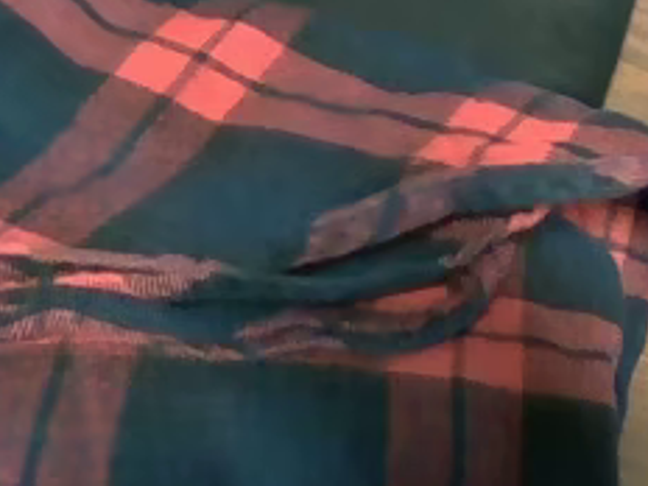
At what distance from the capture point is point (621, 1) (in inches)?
10.69

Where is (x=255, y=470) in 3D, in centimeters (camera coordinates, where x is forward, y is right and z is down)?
(17.5, -1.2, 4.3)

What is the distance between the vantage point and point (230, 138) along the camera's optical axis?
221mm

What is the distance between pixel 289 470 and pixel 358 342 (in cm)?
2.9

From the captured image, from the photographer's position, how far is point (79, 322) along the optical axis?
19.1cm

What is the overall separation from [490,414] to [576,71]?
0.387 ft

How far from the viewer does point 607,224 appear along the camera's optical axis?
0.222 metres

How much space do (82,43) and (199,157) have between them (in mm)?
46

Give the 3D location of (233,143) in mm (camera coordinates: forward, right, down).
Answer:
(219, -20, -23)

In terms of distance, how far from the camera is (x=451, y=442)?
0.580 feet

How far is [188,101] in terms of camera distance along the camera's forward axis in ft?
0.748

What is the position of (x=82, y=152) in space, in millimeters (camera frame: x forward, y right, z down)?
(222, -54, -21)

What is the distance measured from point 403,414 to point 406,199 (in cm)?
4.7

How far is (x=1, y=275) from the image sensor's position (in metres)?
0.198

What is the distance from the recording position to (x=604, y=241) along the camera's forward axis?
21.9 centimetres

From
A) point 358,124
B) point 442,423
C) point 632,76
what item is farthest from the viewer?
point 632,76

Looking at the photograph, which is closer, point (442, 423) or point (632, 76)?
point (442, 423)

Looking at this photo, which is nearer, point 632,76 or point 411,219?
point 411,219

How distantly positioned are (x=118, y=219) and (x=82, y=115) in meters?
0.033

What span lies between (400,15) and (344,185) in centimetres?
6.5

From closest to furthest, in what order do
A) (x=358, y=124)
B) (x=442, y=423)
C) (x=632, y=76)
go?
(x=442, y=423) < (x=358, y=124) < (x=632, y=76)

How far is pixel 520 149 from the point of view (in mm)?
204
